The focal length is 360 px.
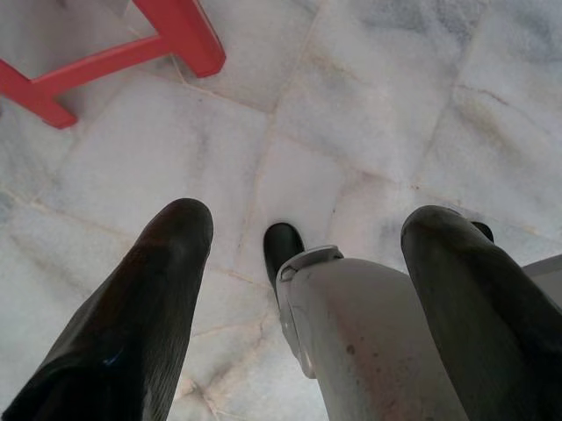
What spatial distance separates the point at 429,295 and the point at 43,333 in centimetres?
74.9

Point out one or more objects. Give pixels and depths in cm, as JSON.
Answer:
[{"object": "pale marble floor", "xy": [370, 104], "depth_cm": 63.2}]

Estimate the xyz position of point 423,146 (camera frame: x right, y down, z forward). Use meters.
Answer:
(0.254, -0.119, 0.630)

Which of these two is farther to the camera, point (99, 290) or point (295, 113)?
point (295, 113)

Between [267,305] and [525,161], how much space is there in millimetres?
528

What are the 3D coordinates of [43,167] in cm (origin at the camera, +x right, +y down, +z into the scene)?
(-42.5, -8.3, 63.7)

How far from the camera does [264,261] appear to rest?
2.046 feet

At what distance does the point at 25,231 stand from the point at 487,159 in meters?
0.840

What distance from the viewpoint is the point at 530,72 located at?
0.633 meters

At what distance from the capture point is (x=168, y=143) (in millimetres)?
629

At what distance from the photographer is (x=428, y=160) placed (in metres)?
0.629

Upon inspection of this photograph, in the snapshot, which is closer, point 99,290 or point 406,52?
point 99,290

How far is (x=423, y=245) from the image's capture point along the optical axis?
0.091m

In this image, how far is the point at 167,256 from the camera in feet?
0.234

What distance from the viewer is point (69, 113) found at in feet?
1.952

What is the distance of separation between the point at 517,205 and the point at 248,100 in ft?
1.698

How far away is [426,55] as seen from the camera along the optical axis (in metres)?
0.634
